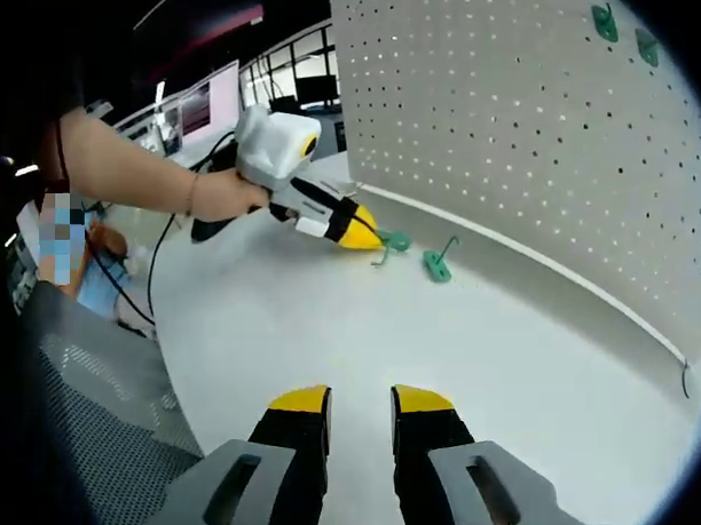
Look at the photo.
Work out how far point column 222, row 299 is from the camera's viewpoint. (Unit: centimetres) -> about 25.1 cm
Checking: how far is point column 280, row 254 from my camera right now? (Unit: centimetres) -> about 30.2 cm
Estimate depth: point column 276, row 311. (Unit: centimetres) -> about 23.0 cm
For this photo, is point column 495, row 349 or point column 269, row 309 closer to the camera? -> point column 495, row 349
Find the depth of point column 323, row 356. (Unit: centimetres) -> about 18.8 cm
